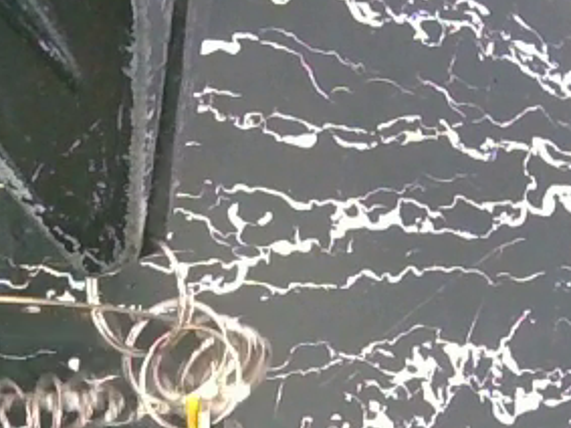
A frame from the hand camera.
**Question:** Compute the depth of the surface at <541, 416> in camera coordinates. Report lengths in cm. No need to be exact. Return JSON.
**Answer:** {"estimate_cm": 56}

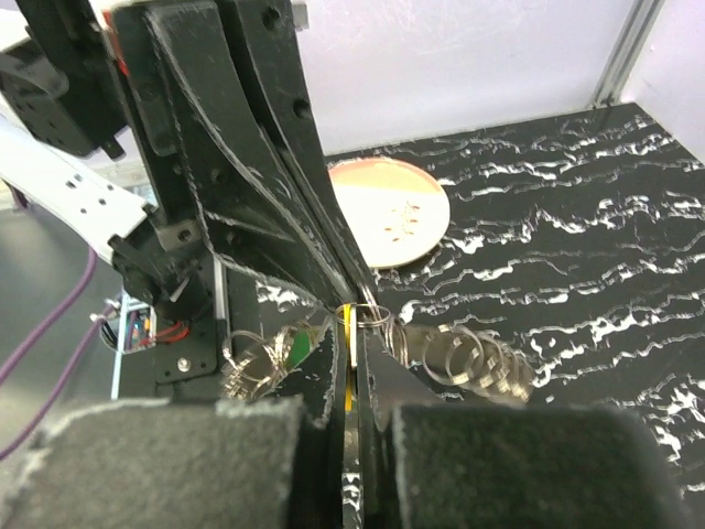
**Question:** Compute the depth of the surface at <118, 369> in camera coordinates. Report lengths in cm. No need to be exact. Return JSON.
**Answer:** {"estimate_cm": 49}

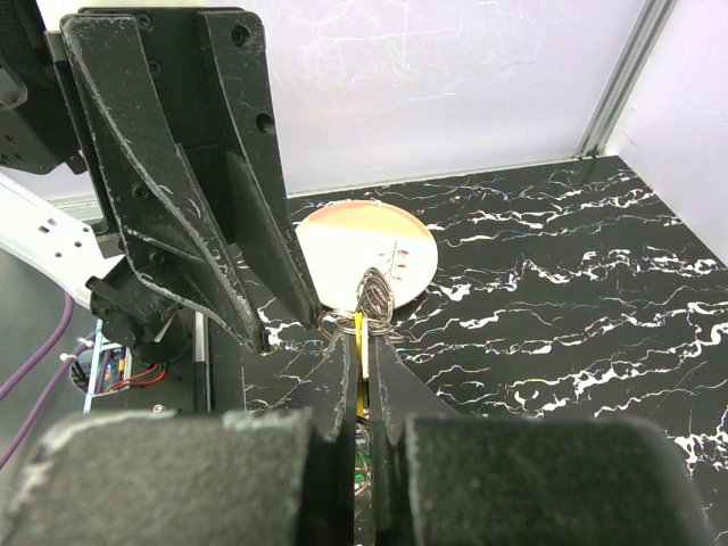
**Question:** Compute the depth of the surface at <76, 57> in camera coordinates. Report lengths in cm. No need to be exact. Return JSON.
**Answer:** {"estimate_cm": 14}

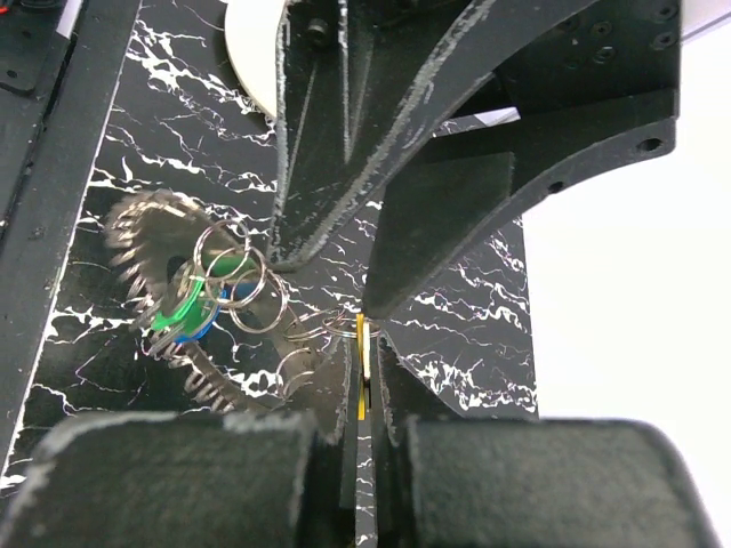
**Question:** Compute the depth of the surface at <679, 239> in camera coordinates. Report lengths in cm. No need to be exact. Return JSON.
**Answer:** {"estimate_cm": 66}

